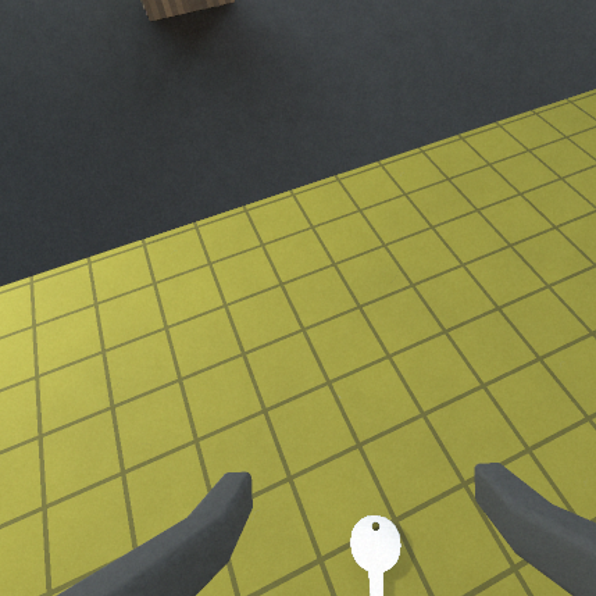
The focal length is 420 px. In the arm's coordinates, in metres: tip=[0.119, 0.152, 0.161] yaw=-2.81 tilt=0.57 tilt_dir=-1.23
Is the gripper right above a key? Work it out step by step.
Key: at (375, 557)
Going straight down, the gripper lands at: (359, 523)
Error right in the image ≈ 0.007 m
Error up in the image ≈ -0.014 m
Image right, in the arm's axes = (cos(yaw), sin(yaw)) = (cos(-2.81), sin(-2.81)) = (-0.946, -0.326)
Image up, in the arm's axes = (-sin(yaw), cos(yaw)) = (0.326, -0.946)
Move = error right × image right + error up × image up = 0.007 × (-0.946, -0.326) + (-0.014) × (0.326, -0.946) = (-0.011, 0.011) m
Target = tip + move = (0.119, 0.152) + (-0.011, 0.011) = (0.108, 0.163) m
Length of the move = √((-0.011)² + 0.011²) = 0.016 m
Lined up (within 0.02 m)? 0.016 < 0.02, so yes
